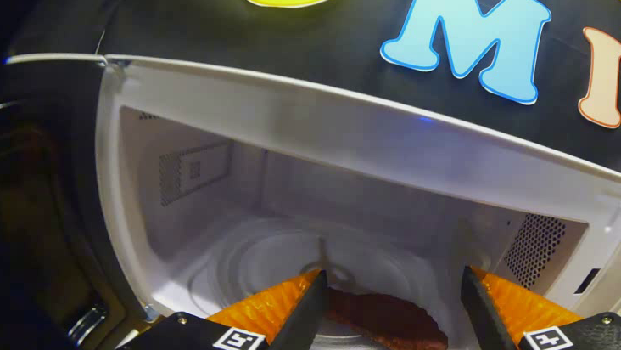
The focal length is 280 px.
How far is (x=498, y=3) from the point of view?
367mm

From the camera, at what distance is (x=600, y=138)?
350 mm

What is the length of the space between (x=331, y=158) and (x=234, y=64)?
0.528 meters

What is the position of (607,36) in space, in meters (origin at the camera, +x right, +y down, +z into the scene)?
(0.664, -0.399, 0.281)

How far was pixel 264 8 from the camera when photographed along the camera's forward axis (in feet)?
1.612

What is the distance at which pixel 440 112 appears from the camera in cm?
45.8

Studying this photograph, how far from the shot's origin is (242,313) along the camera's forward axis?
10.6 cm

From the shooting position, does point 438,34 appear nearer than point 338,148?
No

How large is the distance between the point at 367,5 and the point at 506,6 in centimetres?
29.5

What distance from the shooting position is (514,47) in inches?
15.03

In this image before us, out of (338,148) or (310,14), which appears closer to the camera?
(338,148)

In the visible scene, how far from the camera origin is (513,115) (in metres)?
0.416

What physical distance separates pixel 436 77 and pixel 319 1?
30.4 cm

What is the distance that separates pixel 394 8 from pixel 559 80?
1.270 ft

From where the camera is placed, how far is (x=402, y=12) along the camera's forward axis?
431mm

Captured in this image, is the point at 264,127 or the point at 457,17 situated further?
the point at 457,17

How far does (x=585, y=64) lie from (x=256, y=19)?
0.739 metres

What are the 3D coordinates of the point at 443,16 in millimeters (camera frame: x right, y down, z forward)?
(230, -357, 410)

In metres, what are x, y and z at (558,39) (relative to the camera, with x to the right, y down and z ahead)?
(0.495, -0.342, 0.341)

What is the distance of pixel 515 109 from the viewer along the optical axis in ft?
1.352

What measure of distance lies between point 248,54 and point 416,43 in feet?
1.105
